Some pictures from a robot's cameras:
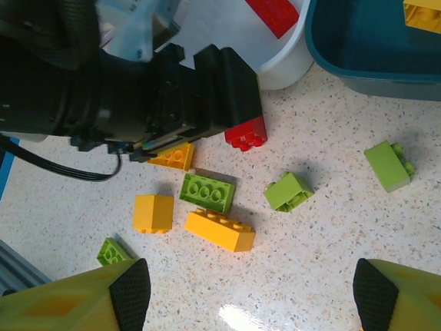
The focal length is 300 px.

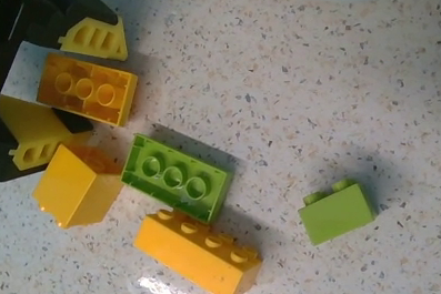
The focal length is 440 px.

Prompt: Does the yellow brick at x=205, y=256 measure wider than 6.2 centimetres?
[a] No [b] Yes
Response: a

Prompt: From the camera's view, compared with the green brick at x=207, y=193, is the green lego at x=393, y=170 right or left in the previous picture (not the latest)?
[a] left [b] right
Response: b

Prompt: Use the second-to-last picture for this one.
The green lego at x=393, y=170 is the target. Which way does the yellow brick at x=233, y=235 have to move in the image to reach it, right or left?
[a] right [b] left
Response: a

